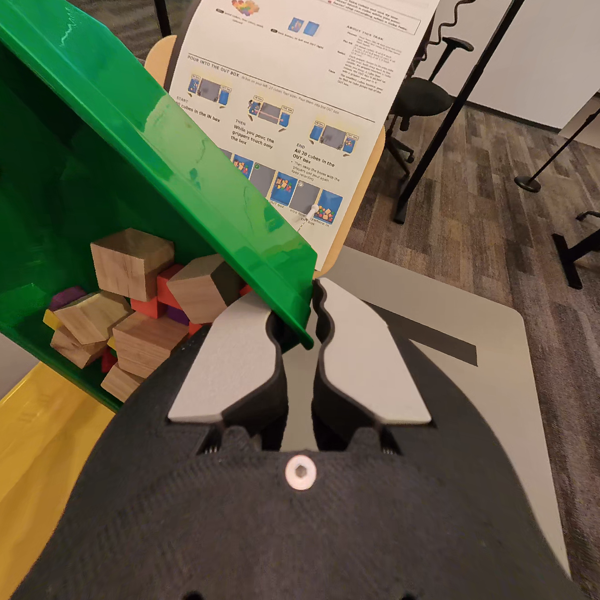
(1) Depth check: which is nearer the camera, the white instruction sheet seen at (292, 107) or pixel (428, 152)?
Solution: the white instruction sheet seen at (292, 107)
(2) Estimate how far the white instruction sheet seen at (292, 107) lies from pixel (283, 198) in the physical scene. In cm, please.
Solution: approximately 11.0 cm
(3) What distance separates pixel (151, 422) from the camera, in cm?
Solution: approximately 6.1 cm
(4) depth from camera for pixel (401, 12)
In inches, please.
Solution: approximately 13.0 in
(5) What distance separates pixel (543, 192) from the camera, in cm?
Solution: approximately 242.6 cm
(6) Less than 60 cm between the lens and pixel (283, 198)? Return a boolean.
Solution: true
